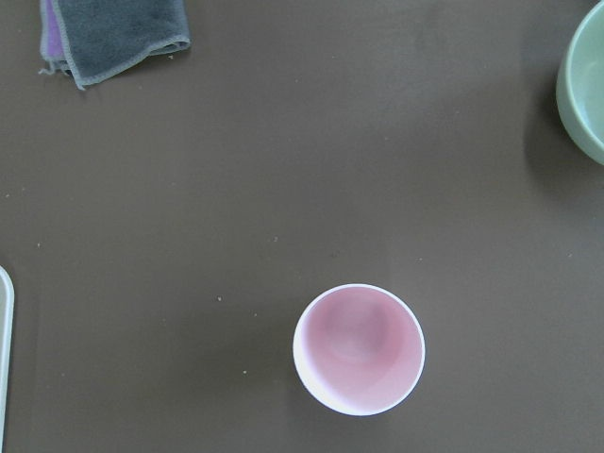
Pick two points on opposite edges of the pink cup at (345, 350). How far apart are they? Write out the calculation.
True size: about 7.7 cm
Opposite edges: (293, 350), (425, 350)
Apparent size = 425 - 293 = 132 px
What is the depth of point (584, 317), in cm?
32.3
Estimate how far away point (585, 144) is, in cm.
28.9
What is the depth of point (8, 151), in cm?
38.0
